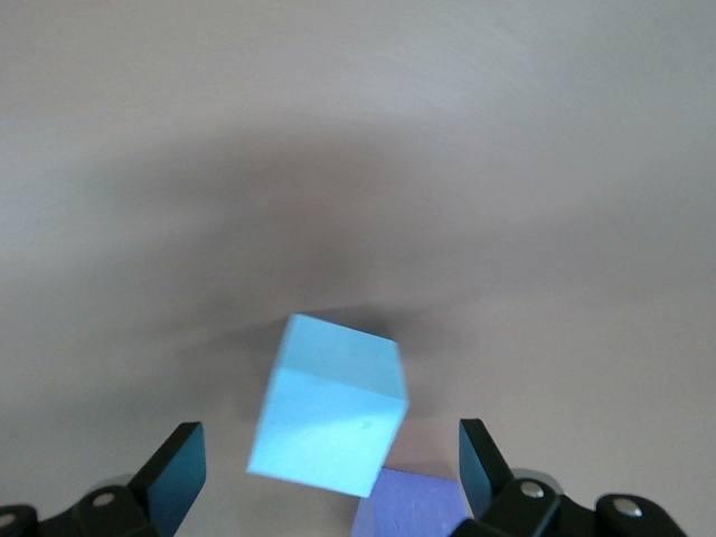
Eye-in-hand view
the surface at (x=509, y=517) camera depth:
9.3 centimeters
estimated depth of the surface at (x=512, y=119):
21.3 centimeters
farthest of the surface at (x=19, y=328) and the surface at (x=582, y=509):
The surface at (x=19, y=328)
